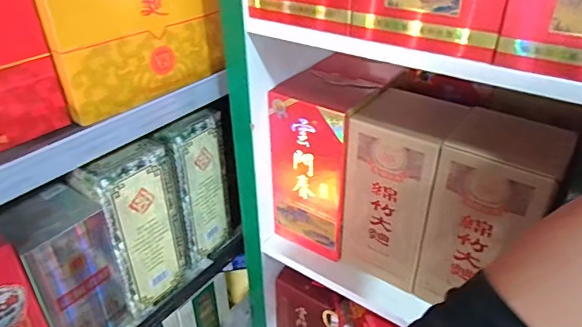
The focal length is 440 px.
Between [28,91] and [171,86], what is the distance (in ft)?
0.628

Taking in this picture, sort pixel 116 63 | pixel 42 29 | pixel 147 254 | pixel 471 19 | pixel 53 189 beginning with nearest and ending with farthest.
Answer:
pixel 471 19 → pixel 42 29 → pixel 116 63 → pixel 53 189 → pixel 147 254

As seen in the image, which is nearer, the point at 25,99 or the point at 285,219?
the point at 25,99

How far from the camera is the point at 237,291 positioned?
110.4 cm

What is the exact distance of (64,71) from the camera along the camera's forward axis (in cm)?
52.2

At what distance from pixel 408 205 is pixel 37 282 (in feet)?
1.613

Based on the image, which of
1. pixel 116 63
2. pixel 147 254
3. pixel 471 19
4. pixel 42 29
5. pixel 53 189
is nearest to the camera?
pixel 471 19

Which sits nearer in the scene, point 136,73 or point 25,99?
point 25,99

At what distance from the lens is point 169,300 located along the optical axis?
2.534 ft

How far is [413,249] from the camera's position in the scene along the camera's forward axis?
2.095 ft

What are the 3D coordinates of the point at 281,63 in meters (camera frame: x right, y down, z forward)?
(-0.014, -0.150, 0.664)

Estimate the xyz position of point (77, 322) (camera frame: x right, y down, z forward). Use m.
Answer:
(-0.303, 0.226, 0.631)

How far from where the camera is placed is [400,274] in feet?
2.220

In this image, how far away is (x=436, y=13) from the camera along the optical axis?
16.75 inches

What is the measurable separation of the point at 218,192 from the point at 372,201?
0.302 metres

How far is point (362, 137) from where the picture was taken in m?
0.603

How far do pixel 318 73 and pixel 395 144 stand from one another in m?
0.194

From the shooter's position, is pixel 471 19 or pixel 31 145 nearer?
pixel 471 19

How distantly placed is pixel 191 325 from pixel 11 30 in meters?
0.700

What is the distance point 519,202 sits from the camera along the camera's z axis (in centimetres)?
50.7

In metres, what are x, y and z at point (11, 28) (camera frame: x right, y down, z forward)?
(-0.299, -0.144, 0.474)

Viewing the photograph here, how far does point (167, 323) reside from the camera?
3.098ft

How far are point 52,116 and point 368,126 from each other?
398mm
